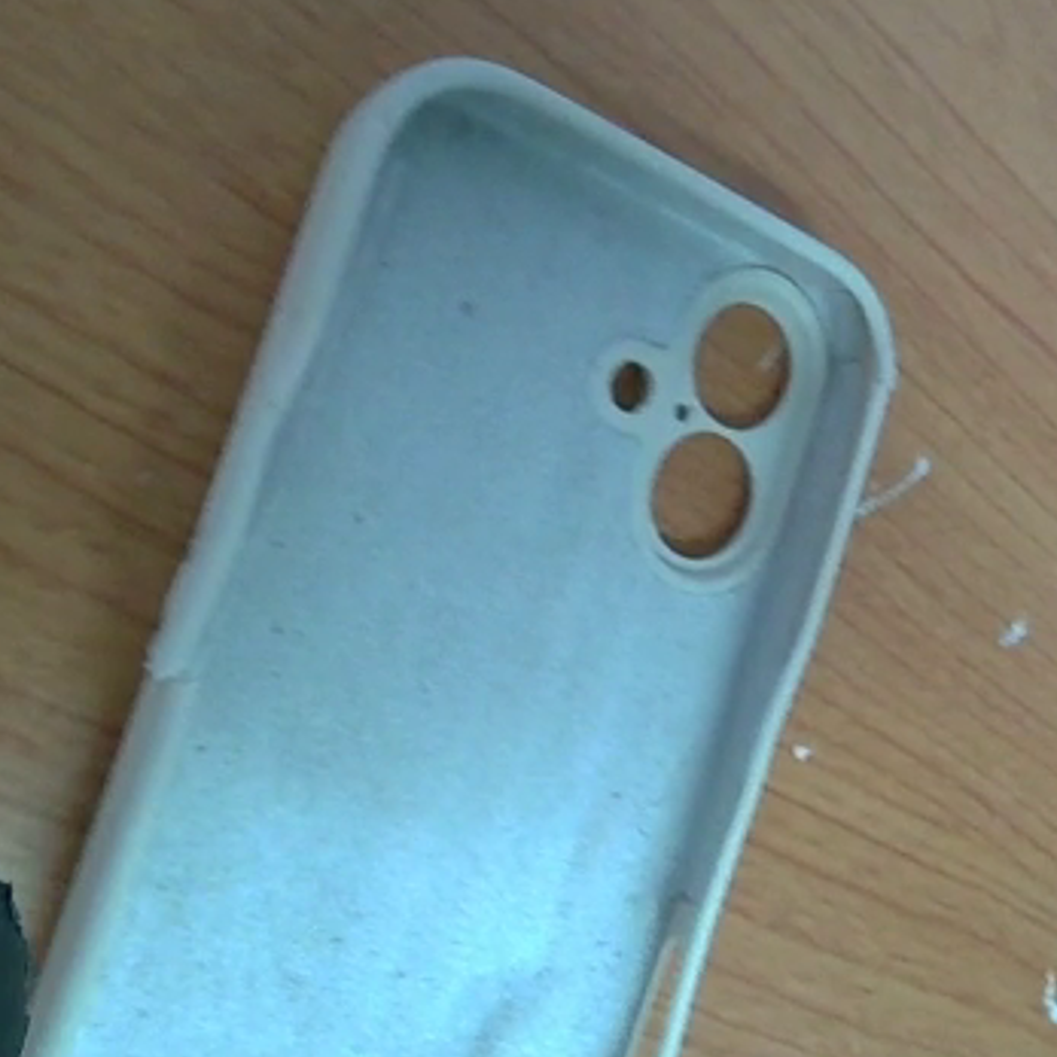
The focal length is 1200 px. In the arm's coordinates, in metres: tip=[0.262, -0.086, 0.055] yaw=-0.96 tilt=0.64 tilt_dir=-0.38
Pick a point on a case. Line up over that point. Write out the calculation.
Case: pixel (513, 763)
Where the gripper would land: (367, 768)
Gap right in the picture ≈ 0.018 m
Gap up in the picture ≈ -0.002 m
Picture right, in the arm's axes = (cos(yaw), sin(yaw)) = (cos(-0.96), sin(-0.96)) = (0.574, -0.819)
Picture up, in the arm's axes = (-sin(yaw), cos(yaw)) = (0.819, 0.574)
Move = gap right × picture right + gap up × picture up = 0.018 × (0.574, -0.819) + (-0.002) × (0.819, 0.574) = (0.009, -0.016) m
New position = tip + move = (0.262, -0.086) + (0.009, -0.016) = (0.271, -0.102) m
Length of the move = √(0.009² + (-0.016)²) = 0.018 m
Lined up before the move (within 0.02 m)? 0.018 < 0.02, so yes
